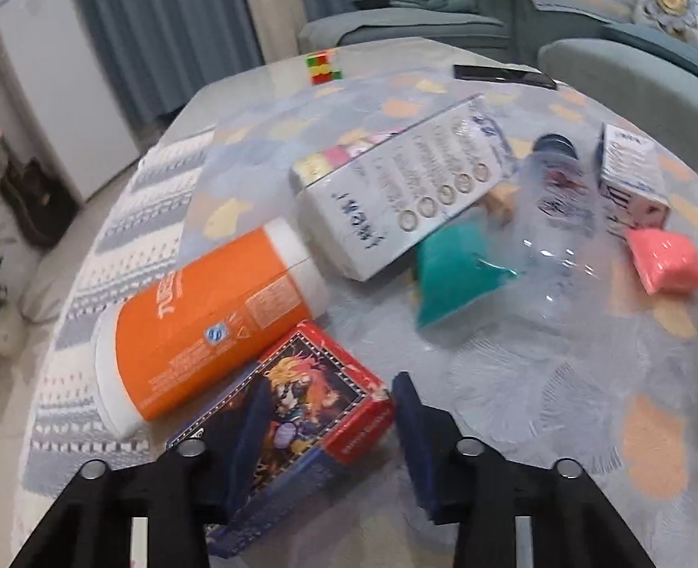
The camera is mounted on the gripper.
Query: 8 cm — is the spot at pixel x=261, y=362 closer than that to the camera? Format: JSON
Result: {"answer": false}
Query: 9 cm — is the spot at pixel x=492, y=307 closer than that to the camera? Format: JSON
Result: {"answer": false}
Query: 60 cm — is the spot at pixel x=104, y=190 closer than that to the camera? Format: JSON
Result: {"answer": false}
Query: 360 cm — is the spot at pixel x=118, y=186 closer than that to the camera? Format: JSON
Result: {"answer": true}
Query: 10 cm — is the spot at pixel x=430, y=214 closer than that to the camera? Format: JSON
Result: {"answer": false}
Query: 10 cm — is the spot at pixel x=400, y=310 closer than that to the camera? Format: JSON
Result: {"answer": false}
